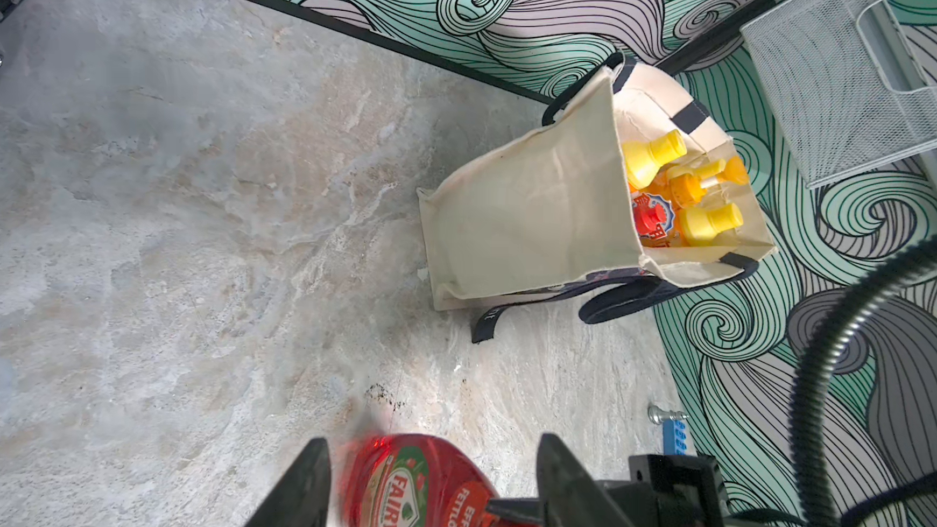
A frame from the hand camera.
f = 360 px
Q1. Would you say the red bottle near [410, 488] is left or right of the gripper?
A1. left

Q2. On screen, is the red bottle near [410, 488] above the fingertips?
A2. no

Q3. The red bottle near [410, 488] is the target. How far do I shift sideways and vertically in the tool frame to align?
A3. left by 0.02 m, down by 0.18 m

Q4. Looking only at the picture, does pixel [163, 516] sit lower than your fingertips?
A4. yes

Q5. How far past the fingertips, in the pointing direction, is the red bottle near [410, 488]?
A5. approximately 0.10 m

